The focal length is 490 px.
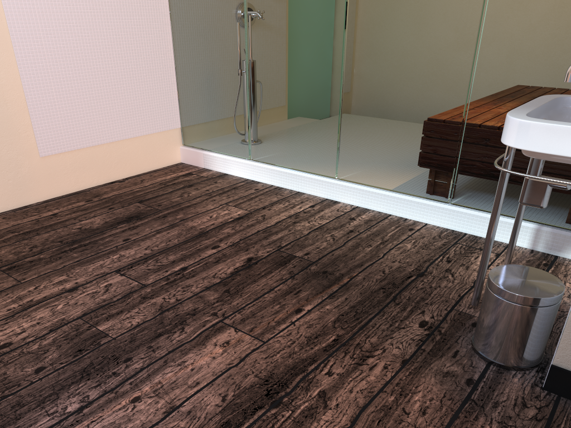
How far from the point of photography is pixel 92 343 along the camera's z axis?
66.7 inches

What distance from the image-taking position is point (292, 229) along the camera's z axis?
102 inches

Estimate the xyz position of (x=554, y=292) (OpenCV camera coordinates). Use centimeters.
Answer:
(80, 17, 146)

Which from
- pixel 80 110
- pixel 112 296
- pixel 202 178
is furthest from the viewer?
pixel 202 178

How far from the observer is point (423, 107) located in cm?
247

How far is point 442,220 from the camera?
8.51ft

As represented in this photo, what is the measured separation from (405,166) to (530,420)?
5.02ft

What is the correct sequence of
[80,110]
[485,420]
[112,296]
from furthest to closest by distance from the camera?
[80,110], [112,296], [485,420]

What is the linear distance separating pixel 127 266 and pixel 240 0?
1748 millimetres

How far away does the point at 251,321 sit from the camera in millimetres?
1812

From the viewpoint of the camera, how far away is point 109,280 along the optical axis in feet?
6.84

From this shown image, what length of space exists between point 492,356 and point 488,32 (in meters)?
1.43

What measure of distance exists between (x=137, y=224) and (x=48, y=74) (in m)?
1.01

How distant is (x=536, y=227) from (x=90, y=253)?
2095 millimetres

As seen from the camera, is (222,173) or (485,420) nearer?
(485,420)

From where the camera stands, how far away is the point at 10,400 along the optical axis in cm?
145

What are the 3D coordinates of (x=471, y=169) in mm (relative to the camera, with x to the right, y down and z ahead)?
(914, -315, 2428)

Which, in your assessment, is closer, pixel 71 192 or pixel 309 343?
pixel 309 343

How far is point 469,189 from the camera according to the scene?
2470mm

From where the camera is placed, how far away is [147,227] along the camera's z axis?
260 centimetres

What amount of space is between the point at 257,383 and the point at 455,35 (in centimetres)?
178

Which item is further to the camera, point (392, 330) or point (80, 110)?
point (80, 110)

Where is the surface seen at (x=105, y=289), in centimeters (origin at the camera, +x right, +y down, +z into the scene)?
(-73, 23, 201)
